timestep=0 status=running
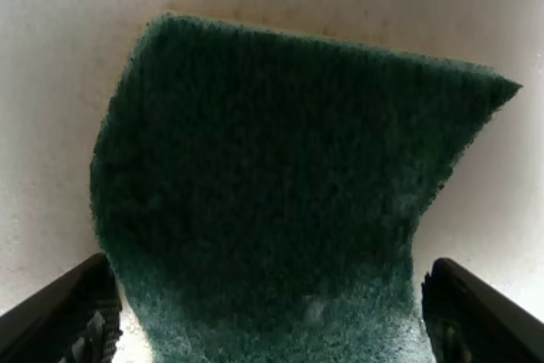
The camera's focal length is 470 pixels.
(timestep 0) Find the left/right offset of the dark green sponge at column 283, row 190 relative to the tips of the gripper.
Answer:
0.3cm right
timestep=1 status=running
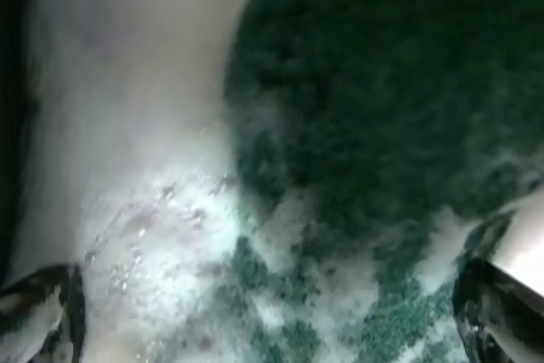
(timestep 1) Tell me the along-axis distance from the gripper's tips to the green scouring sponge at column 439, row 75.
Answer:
1.0cm
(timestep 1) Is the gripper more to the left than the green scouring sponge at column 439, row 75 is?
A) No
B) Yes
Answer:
B
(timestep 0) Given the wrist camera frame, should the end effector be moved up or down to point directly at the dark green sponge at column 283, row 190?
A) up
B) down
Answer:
A
